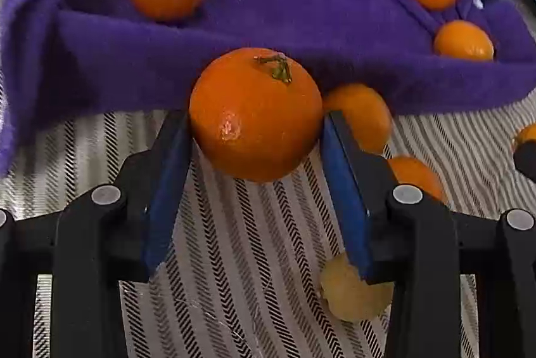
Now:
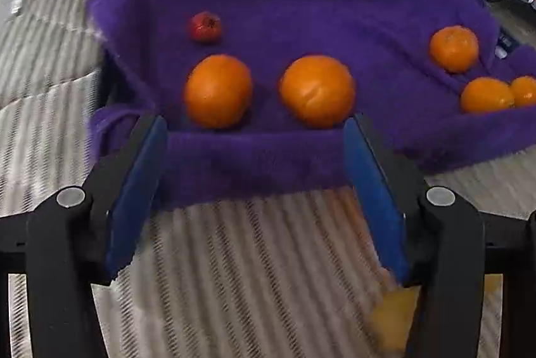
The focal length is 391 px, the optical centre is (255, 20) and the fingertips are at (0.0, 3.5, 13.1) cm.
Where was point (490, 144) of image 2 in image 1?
[459, 95]
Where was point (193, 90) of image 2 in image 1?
out of view
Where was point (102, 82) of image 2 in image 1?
out of view
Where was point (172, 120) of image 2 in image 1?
[108, 2]
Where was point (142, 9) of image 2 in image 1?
out of view
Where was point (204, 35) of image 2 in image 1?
out of view
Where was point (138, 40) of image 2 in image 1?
out of view
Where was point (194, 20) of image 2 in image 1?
out of view
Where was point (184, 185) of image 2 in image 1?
[111, 85]
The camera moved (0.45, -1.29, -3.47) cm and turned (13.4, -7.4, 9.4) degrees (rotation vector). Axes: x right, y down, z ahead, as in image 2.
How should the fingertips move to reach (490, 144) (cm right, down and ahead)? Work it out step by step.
Same point in image 1: (459, 95)
Lens distortion: too large to triangulate
Depth ≈ 20.2 cm
Right of the camera ≈ 14.6 cm
Down from the camera ≈ 7.6 cm
From the fingertips = (right, down, depth) - fingertips = (14.6, 7.6, 20.2) - (0.0, 3.5, 13.1) = (14.6, 4.1, 7.1) cm
Is that point where the fingertips would close? no
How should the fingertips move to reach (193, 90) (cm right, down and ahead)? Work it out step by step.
Same point in image 1: out of view, so can't triangulate
Depth ≈ 19.5 cm
Right of the camera = (x - centre x) · depth / focal length = (193 - 255) · 19.5 / 391 = -3.1 cm
Down from the camera = (y - centre y) · depth / focal length = (90 - 20) · 19.5 / 391 = 3.5 cm
From the fingertips = (right, down, depth) - fingertips = (-3.1, 3.5, 19.5) - (0.0, 3.5, 13.1) = (-3.1, 0.0, 6.4) cm
Is that point where the fingertips would close? no
